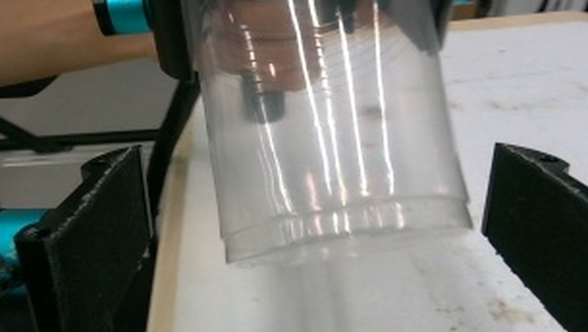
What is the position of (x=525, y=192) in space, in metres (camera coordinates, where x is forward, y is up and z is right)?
(0.088, -0.005, 0.047)

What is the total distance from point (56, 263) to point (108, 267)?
0.017 meters

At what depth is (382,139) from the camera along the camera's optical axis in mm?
99

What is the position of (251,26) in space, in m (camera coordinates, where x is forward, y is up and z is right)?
(0.106, 0.036, -0.011)

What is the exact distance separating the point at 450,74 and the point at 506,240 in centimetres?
39.1

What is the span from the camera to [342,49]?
0.101 metres

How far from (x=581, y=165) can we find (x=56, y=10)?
1.348ft

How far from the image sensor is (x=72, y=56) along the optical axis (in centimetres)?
32.3

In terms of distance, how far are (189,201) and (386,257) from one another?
140 mm

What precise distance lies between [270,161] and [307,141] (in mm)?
10

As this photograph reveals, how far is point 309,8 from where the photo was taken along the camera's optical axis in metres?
0.103

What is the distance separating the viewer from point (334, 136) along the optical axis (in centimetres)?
9.9

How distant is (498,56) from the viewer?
479 millimetres

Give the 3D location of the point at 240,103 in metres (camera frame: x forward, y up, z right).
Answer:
(0.107, 0.016, -0.014)

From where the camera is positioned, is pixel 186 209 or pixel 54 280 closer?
pixel 54 280

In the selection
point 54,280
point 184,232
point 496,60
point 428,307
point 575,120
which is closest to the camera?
point 54,280

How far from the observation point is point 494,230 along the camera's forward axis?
0.099 meters

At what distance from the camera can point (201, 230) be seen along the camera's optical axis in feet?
0.907

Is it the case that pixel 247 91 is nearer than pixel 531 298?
Yes

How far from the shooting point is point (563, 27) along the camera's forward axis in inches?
21.21

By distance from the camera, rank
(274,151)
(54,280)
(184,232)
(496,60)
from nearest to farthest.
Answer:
(54,280) → (274,151) → (184,232) → (496,60)

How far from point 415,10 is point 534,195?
0.181ft

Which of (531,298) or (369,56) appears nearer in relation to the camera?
(369,56)
